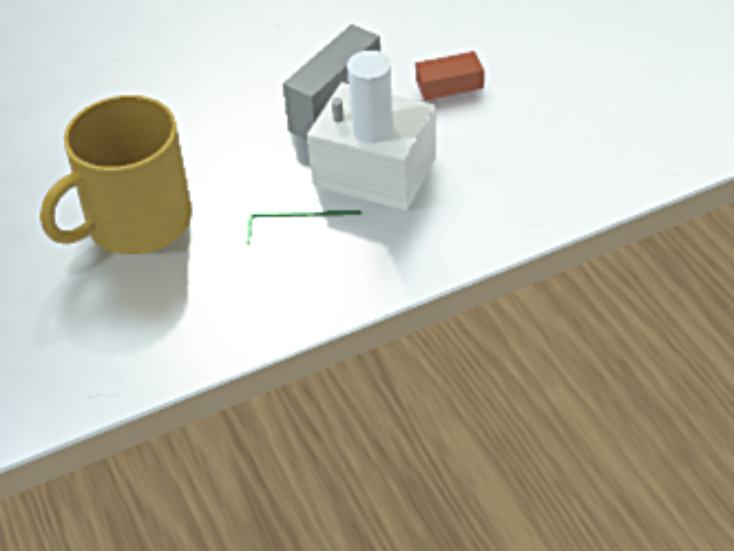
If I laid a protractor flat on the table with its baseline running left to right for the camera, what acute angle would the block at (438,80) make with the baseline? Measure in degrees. 14°
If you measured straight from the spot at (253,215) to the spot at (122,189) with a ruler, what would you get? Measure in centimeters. 10.8 centimetres
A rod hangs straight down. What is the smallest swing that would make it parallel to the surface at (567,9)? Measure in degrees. 90°
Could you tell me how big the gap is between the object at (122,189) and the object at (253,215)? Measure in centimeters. 4.2 centimetres
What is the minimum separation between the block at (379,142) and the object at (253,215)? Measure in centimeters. 1.3 centimetres
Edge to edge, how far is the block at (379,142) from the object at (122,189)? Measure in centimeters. 9.1 centimetres
